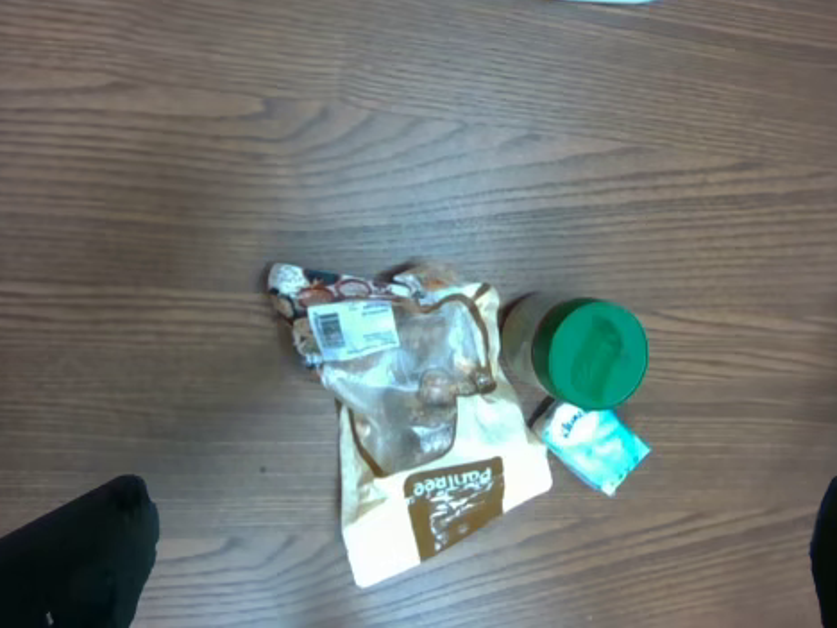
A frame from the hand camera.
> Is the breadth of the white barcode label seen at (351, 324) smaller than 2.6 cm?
No.
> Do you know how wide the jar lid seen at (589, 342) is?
Approximately 6.8 cm.
